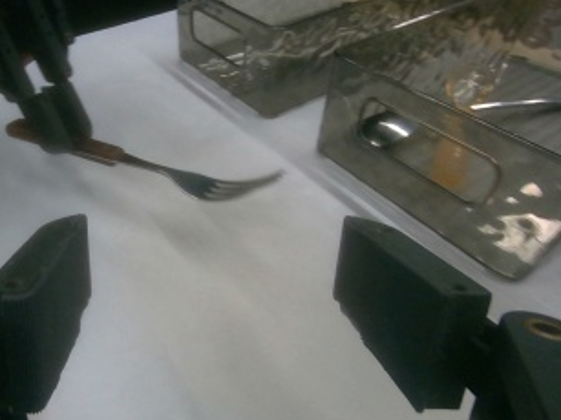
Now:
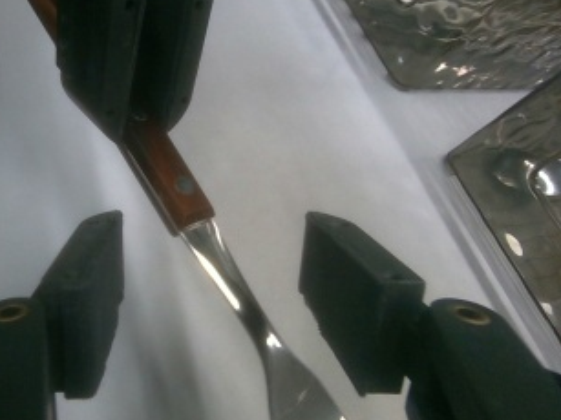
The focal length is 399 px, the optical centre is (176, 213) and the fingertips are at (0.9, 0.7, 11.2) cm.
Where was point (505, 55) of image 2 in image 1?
[326, 66]
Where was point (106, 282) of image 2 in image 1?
[61, 290]
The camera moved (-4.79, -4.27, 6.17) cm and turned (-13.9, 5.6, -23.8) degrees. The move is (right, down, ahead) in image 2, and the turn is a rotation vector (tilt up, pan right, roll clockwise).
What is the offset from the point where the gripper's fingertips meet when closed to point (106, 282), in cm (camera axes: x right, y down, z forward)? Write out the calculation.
Match in image 1: (61, 290)
Lens distortion: small
Corrected for the turn = (61, 290) rotated by (13.9, -5.6, 23.8) degrees = (17, 133)
Shift in y = 133 − 282 = -149 px
Pixels from centre = 133 − 213 = -80 px
Depth = (focal length × move down − pixels from centre × move ahead) / shift = (399 × (-4.27) − (-80) × 6.17) / (-149) = (-1703.73 − (-493.6)) / (-149) = -1210.13 / (-149) = 8.1 cm
Right of the camera = (x − centre x) × depth / focal length = (106 − 176) × 8.1 / 399 = -1.4 cm
Down from the camera = (y − centre y) × depth / focal length = (282 − 213) × 8.1 / 399 = 1.4 cm
From the fingertips = (right, down, depth) − fingertips = (-1.4, 1.4, 8.1) − (0.9, 0.7, 11.2) = (-2.3, 0.7, -3.1) cm
Is that point where the fingertips would close? maybe
